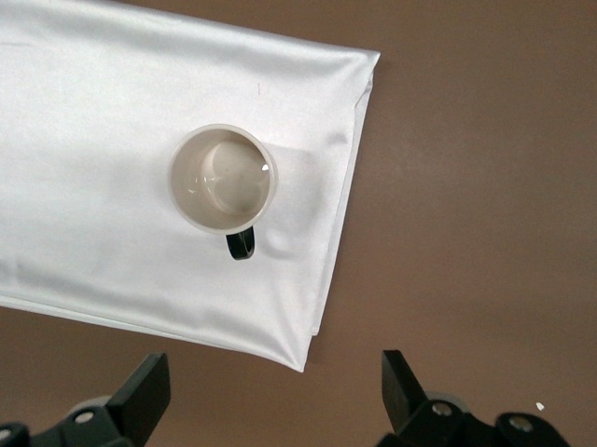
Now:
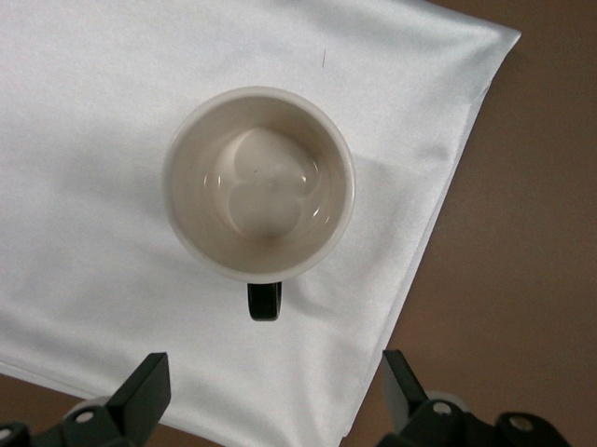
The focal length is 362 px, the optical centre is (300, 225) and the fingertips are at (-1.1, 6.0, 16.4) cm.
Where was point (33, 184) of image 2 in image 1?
[89, 201]
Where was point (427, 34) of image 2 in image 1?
[321, 63]
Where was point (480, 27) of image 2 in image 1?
[354, 53]
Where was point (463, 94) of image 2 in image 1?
[348, 99]
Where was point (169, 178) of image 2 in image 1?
[172, 182]
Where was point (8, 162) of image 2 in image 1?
[72, 189]
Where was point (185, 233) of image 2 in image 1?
[188, 214]
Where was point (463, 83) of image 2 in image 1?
[348, 91]
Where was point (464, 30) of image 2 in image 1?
[344, 56]
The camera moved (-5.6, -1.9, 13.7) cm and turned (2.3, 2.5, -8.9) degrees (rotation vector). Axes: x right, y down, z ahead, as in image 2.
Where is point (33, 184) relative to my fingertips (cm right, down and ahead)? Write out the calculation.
In image 1: (89, 201)
Lens distortion: small
With the camera's turn undone = (89, 201) rotated by (-2.3, -2.5, 8.9) degrees = (74, 181)
Parallax in x = 74 - 33 = 41 px
Pixels from centre = 74 - 300 = -226 px
Depth = (focal length * move right - pixels from centre * move ahead) / parallax = (362 * (-5.6) - (-226) * 13.7) / 41 = (-2027.2 - (-3096.2)) / 41 = 1069 / 41 = 26.1 cm
Right of the camera ≈ -19.5 cm
Down from the camera ≈ -2.9 cm
Offset = (right, down, depth) - fingertips = (-19.5, -2.9, 26.1) - (-1.1, 6.0, 16.4) = (-18.4, -8.9, 9.7) cm
If I closed now, would that point be between the fingertips? no
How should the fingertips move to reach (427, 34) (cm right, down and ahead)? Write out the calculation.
In image 1: (321, 63)
Lens distortion: small
With the camera's turn undone = (321, 63) rotated by (-2.3, -2.5, 8.9) degrees = (328, 84)
Parallax in x = 328 - 427 = -99 px
Pixels from centre = 328 - 300 = 28 px
Depth = (focal length * move right - pixels from centre * move ahead) / parallax = (362 * (-5.6) - 28 * 13.7) / (-99) = (-2027.2 - 383.6) / (-99) = -2410.8 / (-99) = 24.4 cm
Right of the camera = (x - centre x) * depth / focal length = (427 - 300) * 24.4 / 362 = 8.6 cm
Down from the camera = (y - centre y) * depth / focal length = (34 - 225) * 24.4 / 362 = -12.9 cm
Offset = (right, down, depth) - fingertips = (8.6, -12.9, 24.4) - (-1.1, 6.0, 16.4) = (9.7, -18.9, 8.0) cm
If I closed now, would that point be between the fingertips? no
